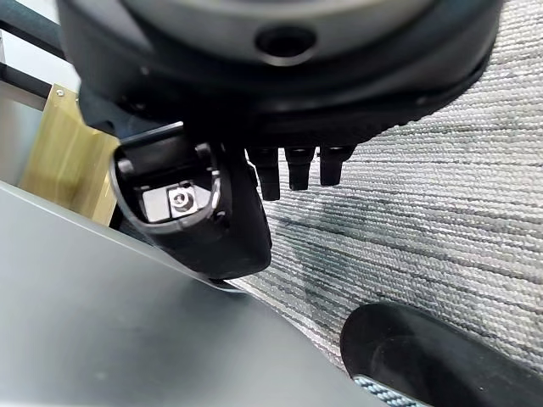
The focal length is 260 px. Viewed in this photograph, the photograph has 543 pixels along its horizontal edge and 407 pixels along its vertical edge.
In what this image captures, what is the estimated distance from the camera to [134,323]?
0.071 meters

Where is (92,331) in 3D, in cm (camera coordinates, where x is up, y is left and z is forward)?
(-3.0, 4.4, 6.4)

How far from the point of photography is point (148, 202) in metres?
0.072

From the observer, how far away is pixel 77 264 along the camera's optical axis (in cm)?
7.6

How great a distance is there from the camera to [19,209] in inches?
3.23

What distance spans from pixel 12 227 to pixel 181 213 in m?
0.053

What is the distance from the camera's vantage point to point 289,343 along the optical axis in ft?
0.303

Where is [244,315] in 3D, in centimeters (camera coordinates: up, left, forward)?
(-3.8, 0.9, 9.3)

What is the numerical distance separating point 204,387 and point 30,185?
1.883ft

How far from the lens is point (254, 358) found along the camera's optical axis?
0.081 m

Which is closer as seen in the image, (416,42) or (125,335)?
(416,42)

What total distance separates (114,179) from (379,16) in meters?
0.070

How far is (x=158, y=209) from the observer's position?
0.234ft

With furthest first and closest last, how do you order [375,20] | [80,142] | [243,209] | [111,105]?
[80,142]
[243,209]
[111,105]
[375,20]

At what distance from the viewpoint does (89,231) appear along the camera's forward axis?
3.41 inches

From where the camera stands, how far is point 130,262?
0.279 feet

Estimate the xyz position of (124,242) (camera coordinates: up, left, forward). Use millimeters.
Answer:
(-11, 51, 90)

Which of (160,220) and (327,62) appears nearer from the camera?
(327,62)

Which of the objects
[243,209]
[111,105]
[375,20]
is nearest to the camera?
[375,20]

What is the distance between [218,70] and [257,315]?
0.081 meters

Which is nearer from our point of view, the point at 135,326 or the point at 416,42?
the point at 416,42

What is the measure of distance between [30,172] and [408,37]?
24.04 inches
